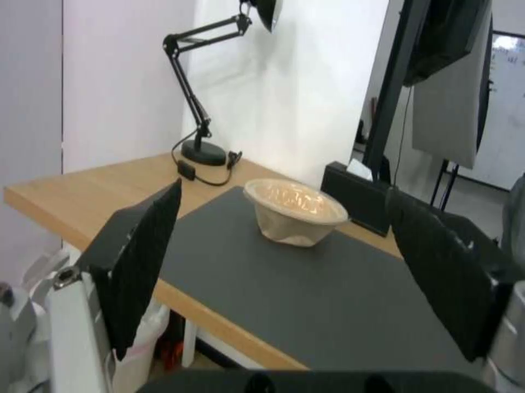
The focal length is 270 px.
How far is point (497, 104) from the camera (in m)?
2.24
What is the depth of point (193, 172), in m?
0.68
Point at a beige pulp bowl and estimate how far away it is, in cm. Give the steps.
Pixel: (296, 214)
Edge pixels: (255, 205), (340, 223)
Span in pixels = sqrt((340 - 255)^2 + (223 - 205)^2) = 87 px
True span: about 16.3 cm
Distance = focal length * true span / span in pixels = 270 * 16.3 / 87 = 50.6 cm
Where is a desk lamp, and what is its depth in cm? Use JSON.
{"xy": [201, 152], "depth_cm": 83.7}
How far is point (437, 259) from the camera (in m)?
0.09
